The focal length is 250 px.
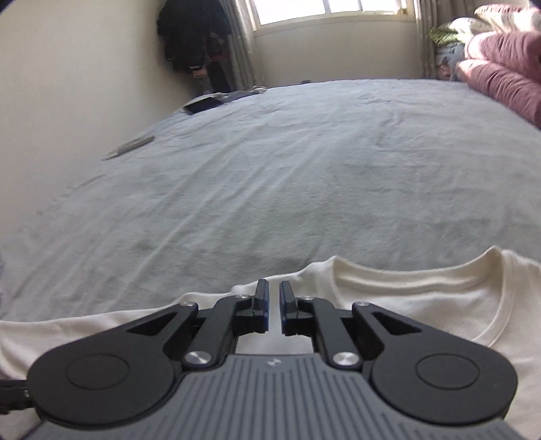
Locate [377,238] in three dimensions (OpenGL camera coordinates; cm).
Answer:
(9.4, -1.2, -21.1)

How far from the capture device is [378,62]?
165.8 cm

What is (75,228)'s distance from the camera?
380 mm

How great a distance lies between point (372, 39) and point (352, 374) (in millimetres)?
2327

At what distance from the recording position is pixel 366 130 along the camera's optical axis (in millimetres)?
428

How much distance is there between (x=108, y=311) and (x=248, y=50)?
2269mm

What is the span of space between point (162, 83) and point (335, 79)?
4.889ft

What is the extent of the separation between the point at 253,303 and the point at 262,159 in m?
0.332

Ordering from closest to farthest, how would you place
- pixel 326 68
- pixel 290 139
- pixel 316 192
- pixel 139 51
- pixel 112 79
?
pixel 316 192 → pixel 290 139 → pixel 112 79 → pixel 139 51 → pixel 326 68

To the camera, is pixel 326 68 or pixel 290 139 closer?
pixel 290 139

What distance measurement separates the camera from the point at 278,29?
1740mm

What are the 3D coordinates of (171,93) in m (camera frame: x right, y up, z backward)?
(-0.886, 1.148, -1.867)

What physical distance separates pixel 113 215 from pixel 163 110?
184.2cm

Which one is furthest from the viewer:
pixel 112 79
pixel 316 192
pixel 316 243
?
pixel 112 79

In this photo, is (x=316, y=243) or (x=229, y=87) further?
(x=229, y=87)

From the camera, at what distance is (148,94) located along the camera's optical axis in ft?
5.401

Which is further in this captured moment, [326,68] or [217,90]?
[217,90]

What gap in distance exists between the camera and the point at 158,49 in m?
1.615

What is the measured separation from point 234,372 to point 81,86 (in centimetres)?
186.4

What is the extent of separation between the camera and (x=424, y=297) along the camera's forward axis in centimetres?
14.7

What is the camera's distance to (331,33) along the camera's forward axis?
1.639m

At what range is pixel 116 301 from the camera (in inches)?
8.24

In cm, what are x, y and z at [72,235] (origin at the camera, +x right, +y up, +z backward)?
(-37.0, -2.0, -35.8)
